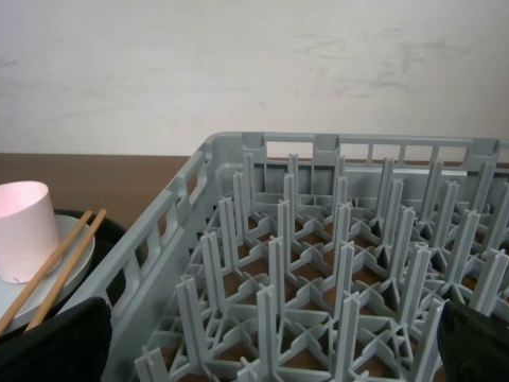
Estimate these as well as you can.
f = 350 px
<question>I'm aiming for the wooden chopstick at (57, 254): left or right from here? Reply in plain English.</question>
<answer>The wooden chopstick at (57, 254)? left.</answer>
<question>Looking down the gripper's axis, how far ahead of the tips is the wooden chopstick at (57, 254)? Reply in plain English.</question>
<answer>Around 21.4 centimeters forward.</answer>
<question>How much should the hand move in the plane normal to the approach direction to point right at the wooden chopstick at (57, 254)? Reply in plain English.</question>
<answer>The gripper should go 21.9 centimeters left and 13.1 centimeters down.</answer>
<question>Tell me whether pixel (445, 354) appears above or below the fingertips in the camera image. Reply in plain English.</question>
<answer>Pixel (445, 354) appears below the fingertips in the camera image.</answer>
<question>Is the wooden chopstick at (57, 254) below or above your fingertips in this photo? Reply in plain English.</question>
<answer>The wooden chopstick at (57, 254) appears above the fingertips in the photo.</answer>
